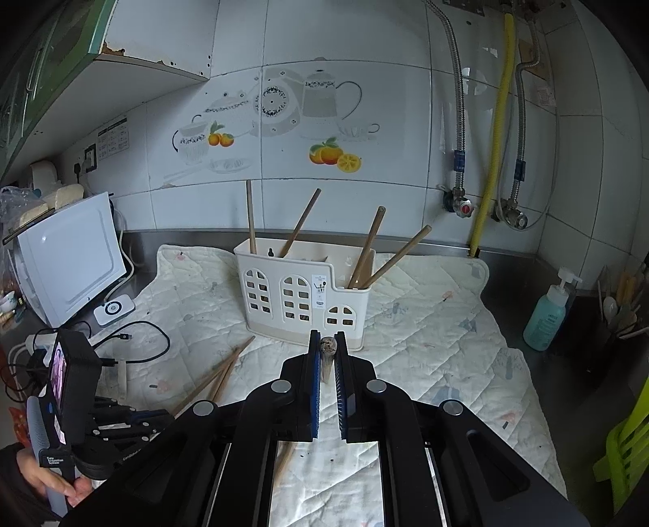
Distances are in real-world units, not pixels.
point x=343, y=233 to point x=271, y=427 dist: 46.4 cm
further back: point x=363, y=125 or point x=343, y=233: point x=343, y=233
direct distance point x=299, y=310–point x=467, y=373: 26.6 cm
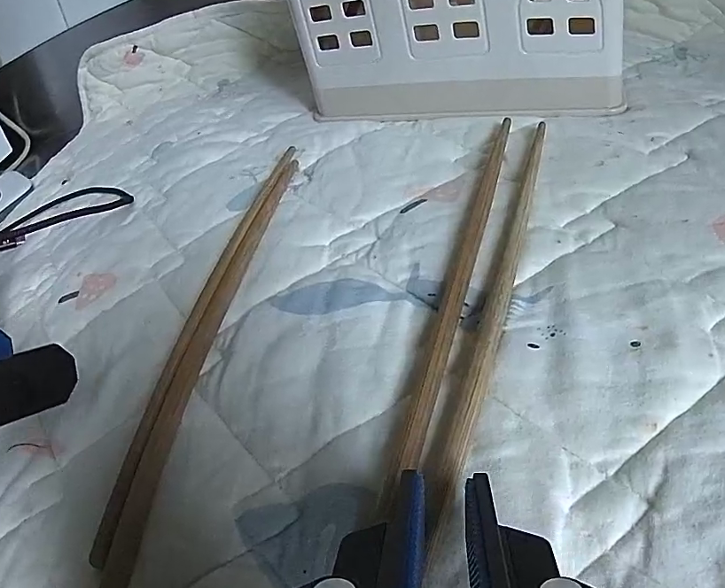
point x=339, y=430 to point x=47, y=478 dist: 11.8 cm
further back: point x=151, y=418 or point x=663, y=86: point x=663, y=86
direct distance point x=123, y=283–point x=292, y=198: 9.3 cm
